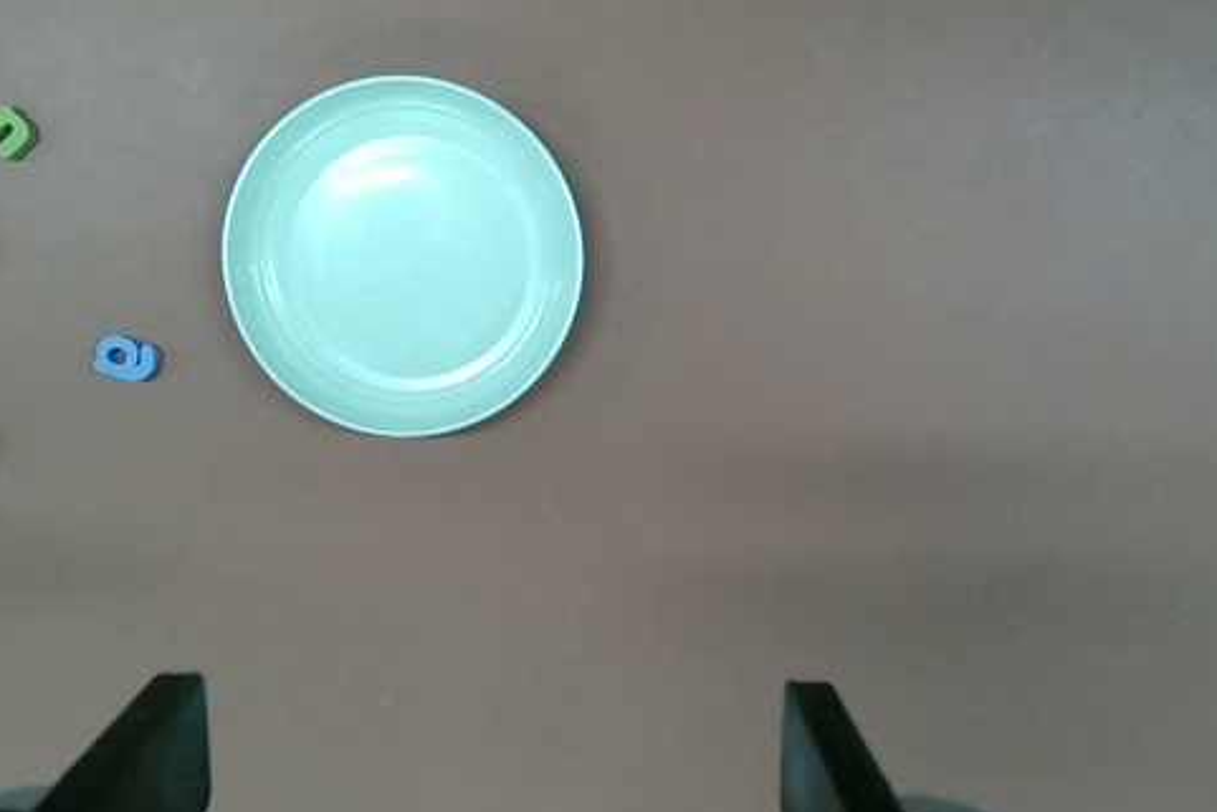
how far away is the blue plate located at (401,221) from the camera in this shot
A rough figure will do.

The camera is 56 cm from the blue plate located at (401,221).

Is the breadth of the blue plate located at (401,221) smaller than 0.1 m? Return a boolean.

false

